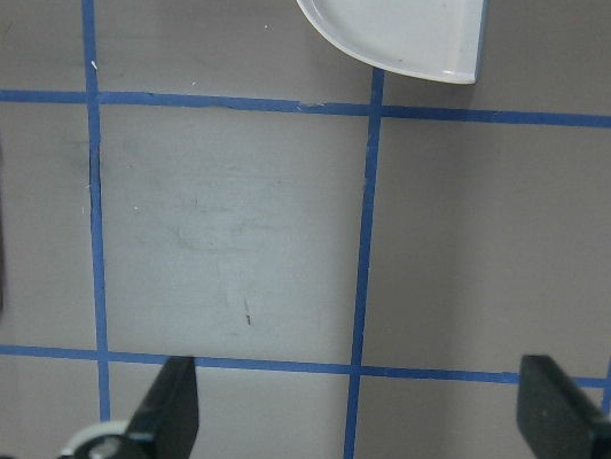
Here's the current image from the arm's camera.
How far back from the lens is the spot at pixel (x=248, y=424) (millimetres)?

515 millimetres

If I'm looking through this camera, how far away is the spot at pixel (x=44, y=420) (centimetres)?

52 centimetres

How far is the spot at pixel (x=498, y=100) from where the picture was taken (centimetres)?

44 centimetres

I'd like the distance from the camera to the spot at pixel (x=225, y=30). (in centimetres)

44 centimetres

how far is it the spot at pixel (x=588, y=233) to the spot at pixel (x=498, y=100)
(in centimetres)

14 centimetres

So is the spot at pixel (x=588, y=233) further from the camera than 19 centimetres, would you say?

Yes

